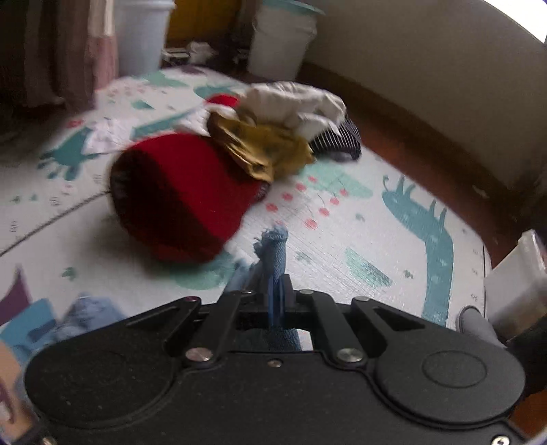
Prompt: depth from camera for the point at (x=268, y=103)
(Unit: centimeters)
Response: approximately 43.5 cm

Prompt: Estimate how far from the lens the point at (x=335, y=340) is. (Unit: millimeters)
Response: approximately 67 mm

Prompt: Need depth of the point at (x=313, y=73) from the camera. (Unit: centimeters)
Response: approximately 139.2 cm

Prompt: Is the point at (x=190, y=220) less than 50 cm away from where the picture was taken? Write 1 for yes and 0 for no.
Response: 1

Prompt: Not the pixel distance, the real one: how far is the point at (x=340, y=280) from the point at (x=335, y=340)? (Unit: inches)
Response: approximately 13.5 in

